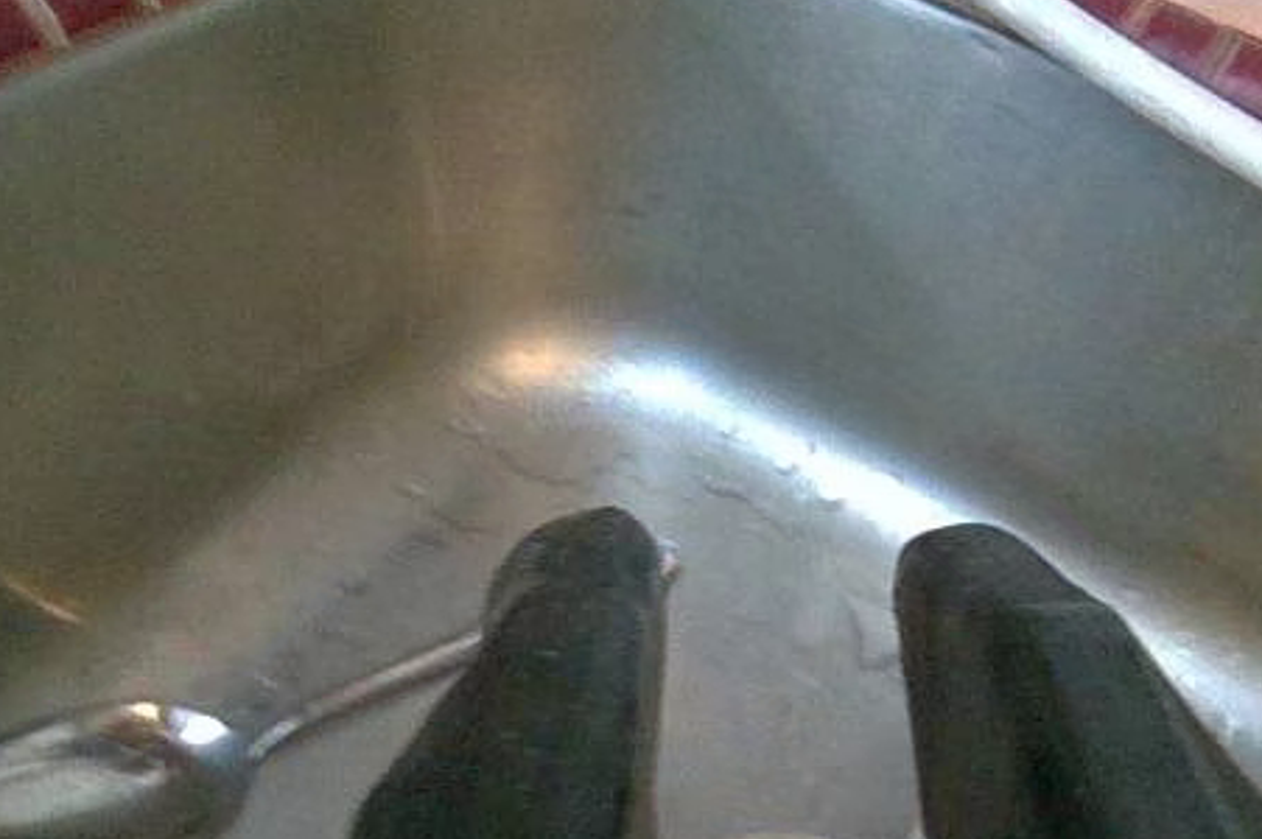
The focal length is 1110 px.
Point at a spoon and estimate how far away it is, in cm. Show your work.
Location: (116, 778)
Edge pixels: (186, 706), (212, 838)
Size in pixels = sqrt((212 - 186)^2 + (838 - 706)^2) = 135 px
Physical size: about 3.3 cm
Depth = focal length * physical size / size in pixels = 1110 * 3.3 / 135 = 27.1 cm
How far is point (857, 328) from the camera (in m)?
0.290
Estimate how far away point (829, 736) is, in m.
0.303
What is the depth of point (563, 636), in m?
0.075
